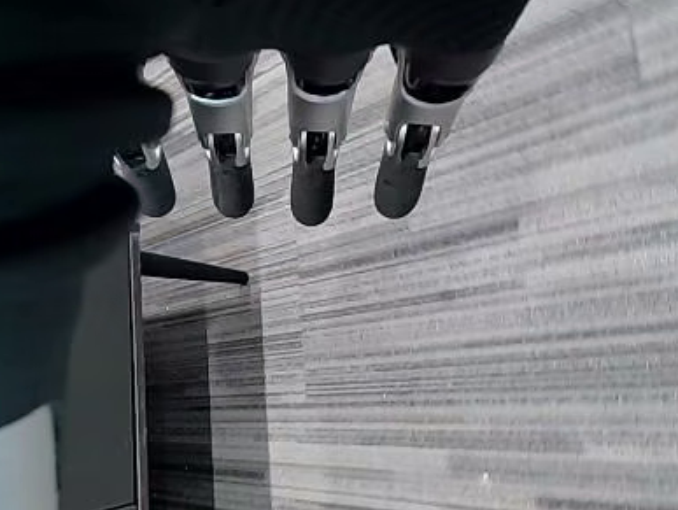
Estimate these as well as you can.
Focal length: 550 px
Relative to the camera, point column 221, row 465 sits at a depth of 35.4in.
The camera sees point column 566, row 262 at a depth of 24.8in.
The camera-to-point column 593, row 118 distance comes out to 25.2in.
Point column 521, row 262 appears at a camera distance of 25.9in.
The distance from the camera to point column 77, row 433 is 23.2in.
